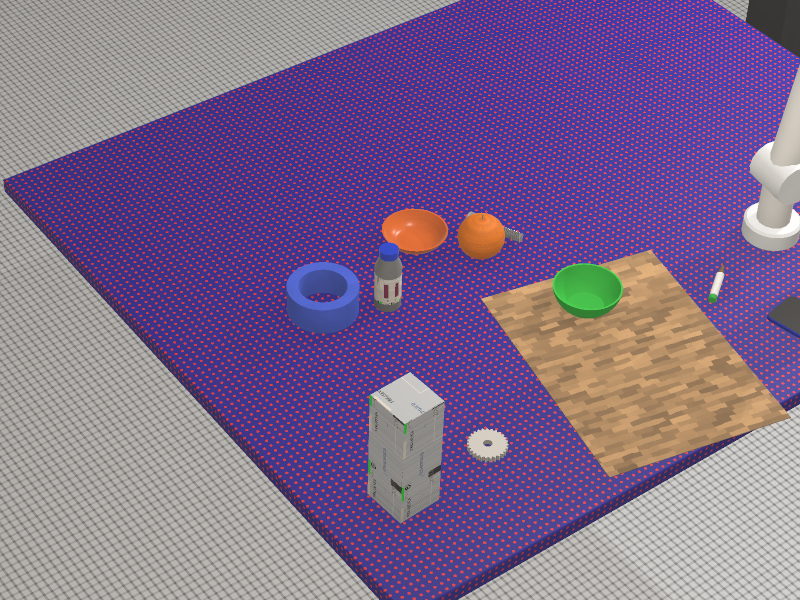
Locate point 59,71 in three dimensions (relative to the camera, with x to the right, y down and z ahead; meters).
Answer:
(-0.844, -0.567, 4.781)

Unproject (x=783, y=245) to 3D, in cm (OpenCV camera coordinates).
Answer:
(62.0, -8.8, 311.8)

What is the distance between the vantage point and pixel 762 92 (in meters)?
3.457

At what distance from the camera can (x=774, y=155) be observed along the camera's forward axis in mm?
3043

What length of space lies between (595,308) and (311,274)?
445 millimetres

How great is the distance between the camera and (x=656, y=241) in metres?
3.139

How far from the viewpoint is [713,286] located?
119.78 inches

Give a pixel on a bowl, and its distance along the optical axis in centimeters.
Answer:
(587, 290), 303.3 centimeters

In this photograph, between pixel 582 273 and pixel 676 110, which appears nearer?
pixel 582 273

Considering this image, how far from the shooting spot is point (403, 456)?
8.469 ft

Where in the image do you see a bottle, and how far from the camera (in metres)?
[388,278], 2.949 metres

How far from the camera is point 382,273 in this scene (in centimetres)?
294.5

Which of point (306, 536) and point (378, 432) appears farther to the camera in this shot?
point (306, 536)

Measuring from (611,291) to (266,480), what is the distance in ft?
3.393

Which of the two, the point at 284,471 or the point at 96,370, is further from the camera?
the point at 96,370

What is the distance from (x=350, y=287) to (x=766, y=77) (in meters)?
0.987

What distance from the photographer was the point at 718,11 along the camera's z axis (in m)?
3.649

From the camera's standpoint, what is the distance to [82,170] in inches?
127.48

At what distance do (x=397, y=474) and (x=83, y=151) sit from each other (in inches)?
38.62
